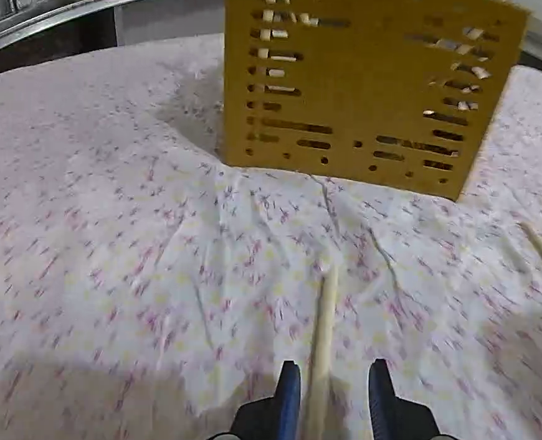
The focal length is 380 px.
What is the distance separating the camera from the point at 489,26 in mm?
153

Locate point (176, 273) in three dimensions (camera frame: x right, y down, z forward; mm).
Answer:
(-45, 24, 178)

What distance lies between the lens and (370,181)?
230mm

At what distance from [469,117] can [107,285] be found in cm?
20.7

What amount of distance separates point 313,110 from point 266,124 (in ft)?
0.091

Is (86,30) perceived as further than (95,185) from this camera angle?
Yes

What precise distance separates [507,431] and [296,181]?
0.175m

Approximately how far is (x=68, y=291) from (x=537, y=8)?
1.829 m

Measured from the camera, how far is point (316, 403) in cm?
13.4

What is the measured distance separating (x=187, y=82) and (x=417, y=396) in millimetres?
303

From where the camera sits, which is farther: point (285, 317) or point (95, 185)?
point (95, 185)

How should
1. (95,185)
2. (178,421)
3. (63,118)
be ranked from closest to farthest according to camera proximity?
1. (178,421)
2. (95,185)
3. (63,118)

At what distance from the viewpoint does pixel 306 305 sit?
166 mm

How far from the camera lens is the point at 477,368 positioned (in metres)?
0.143

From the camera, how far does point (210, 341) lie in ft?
0.503

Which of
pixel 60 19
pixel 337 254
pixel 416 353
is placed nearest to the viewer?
pixel 416 353

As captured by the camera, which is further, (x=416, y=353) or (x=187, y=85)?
(x=187, y=85)

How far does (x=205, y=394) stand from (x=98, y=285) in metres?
0.077

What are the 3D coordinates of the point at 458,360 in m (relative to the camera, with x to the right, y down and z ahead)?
(0.082, 0.061, 0.146)

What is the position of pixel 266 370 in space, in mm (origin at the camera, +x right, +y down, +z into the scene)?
(-3, 59, 144)

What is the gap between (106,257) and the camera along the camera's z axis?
0.184 m

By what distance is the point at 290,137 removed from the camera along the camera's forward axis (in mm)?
220

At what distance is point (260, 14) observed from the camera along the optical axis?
175 millimetres
